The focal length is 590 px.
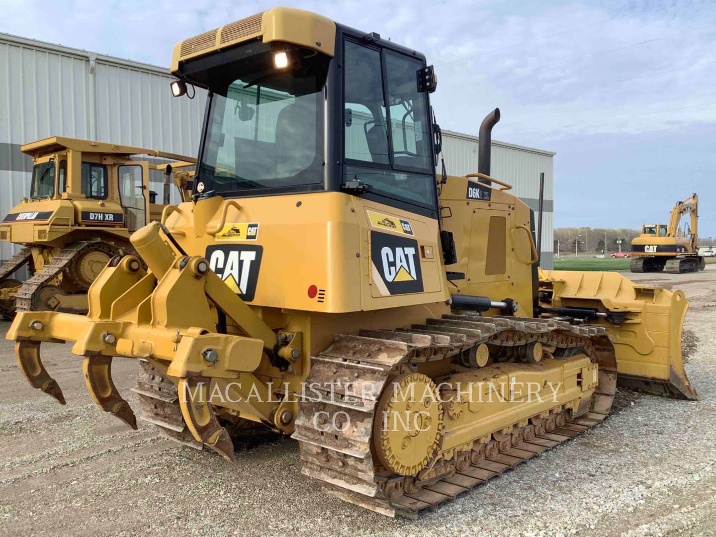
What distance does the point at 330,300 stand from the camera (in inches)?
134

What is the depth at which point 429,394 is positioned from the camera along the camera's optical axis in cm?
374

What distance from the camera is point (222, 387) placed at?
3.59m

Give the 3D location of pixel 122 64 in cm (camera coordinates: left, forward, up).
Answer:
(584, 1464, 505)

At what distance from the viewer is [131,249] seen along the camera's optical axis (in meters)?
12.1

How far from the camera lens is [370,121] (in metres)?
3.97

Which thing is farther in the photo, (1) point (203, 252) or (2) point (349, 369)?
(1) point (203, 252)

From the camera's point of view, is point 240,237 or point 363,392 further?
point 240,237

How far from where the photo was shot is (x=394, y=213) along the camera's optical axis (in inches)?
158

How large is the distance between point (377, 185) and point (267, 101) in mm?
986

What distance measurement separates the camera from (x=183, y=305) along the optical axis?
340 cm

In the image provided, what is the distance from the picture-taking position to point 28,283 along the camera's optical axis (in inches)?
406

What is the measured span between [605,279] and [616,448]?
2449 millimetres

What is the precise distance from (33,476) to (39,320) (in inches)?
49.9

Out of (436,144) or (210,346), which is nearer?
(210,346)

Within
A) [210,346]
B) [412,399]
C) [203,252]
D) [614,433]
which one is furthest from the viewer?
[614,433]

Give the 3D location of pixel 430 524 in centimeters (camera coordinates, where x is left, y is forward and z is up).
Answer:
(-44, 358, -155)

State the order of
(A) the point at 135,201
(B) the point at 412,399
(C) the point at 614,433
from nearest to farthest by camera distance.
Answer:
(B) the point at 412,399, (C) the point at 614,433, (A) the point at 135,201

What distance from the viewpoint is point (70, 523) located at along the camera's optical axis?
3.60 m

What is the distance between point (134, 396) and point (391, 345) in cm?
412

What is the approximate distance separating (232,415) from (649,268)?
3349 cm

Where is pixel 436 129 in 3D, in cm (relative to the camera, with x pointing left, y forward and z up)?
(-61, 457, 108)

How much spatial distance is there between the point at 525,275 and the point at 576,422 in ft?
4.97
